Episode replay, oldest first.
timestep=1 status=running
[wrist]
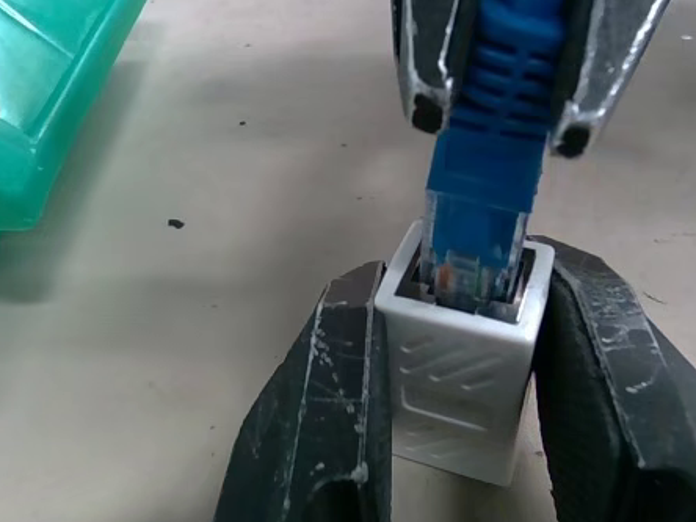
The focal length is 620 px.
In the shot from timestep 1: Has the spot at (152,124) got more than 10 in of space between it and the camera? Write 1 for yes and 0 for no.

0

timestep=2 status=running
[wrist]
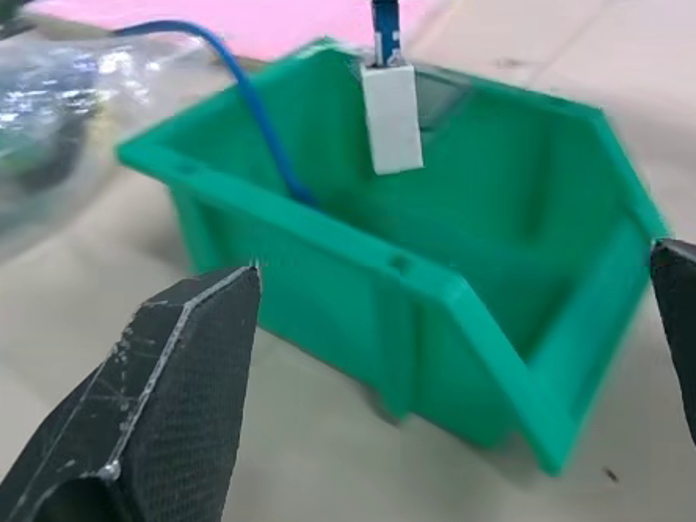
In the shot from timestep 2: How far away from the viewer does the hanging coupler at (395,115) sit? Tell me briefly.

8.2 in, roughly.

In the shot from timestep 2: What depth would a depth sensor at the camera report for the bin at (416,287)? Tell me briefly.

I'd say 6.3 in.

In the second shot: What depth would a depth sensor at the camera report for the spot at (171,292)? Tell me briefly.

I'd say 3.3 in.

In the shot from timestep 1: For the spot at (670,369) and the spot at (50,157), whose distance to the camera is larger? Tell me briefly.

The spot at (50,157) is farther.

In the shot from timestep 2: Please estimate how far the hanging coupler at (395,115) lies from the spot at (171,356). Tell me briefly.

About 6.1 in apart.

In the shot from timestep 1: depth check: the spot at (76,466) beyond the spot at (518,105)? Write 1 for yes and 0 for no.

1

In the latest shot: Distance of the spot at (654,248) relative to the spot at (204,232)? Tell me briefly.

About 6.6 in apart.

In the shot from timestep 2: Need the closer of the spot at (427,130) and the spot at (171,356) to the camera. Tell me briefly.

Should be the spot at (171,356).

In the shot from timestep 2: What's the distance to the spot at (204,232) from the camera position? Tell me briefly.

Estimated at 9.0 in.

